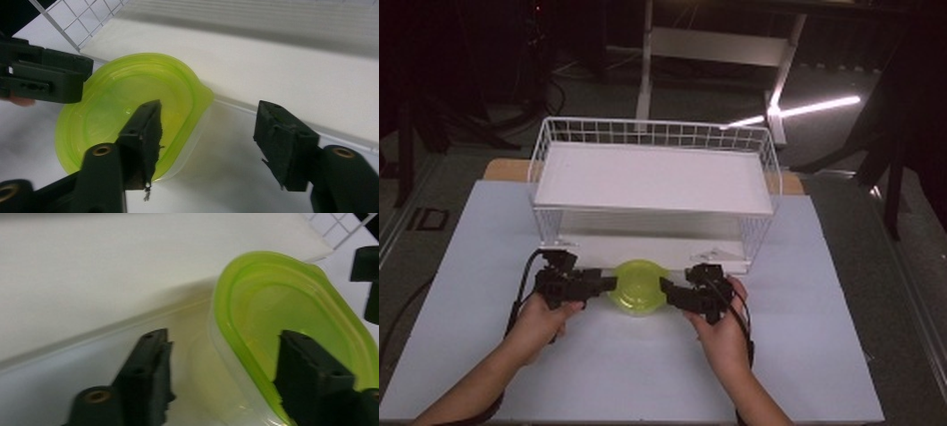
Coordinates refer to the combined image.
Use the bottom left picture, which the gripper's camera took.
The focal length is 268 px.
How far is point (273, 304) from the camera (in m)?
0.151
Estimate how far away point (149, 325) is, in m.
0.169
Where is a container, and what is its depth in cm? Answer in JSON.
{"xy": [265, 304], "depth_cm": 14.7}
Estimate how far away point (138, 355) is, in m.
0.088
